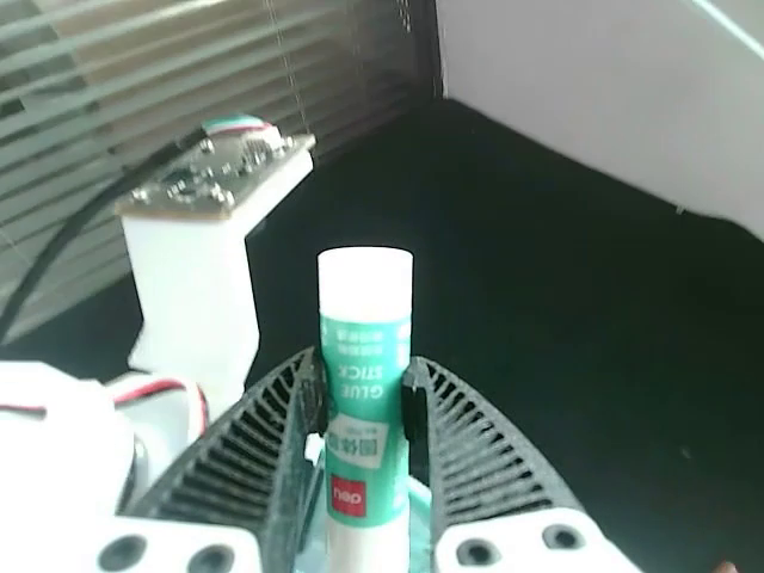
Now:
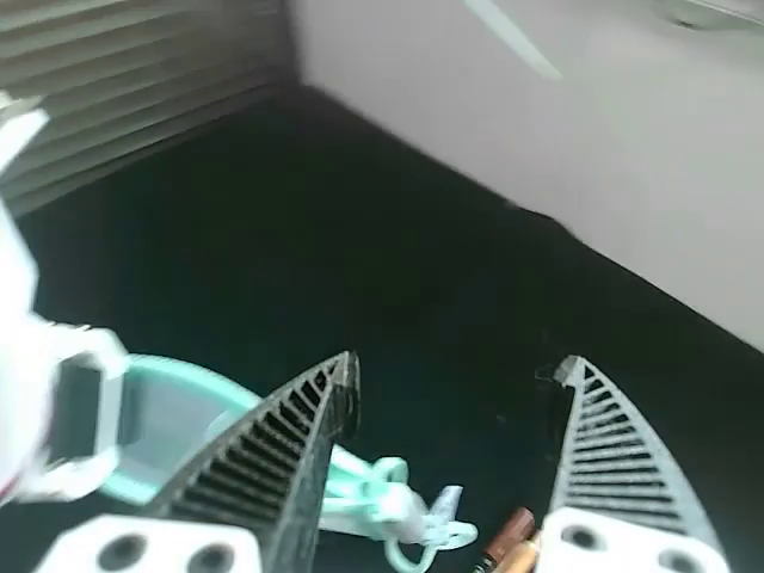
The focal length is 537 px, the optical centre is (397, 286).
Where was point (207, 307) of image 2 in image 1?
hidden
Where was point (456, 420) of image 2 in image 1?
[667, 463]
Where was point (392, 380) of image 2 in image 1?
[584, 409]
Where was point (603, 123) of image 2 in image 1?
out of view
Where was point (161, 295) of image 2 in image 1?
hidden
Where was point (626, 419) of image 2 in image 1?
on the gripper
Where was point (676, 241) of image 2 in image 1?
out of view
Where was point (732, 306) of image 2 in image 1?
out of view
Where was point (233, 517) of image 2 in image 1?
on the gripper
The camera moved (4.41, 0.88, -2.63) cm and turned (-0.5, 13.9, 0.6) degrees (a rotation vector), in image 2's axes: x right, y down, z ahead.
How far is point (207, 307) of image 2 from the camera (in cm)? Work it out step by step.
Match in image 1: hidden, so can't triangulate
Estimated depth ≈ 50.9 cm
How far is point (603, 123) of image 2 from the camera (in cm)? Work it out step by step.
Match in image 1: out of view, so can't triangulate
Estimated depth ≈ 53.4 cm
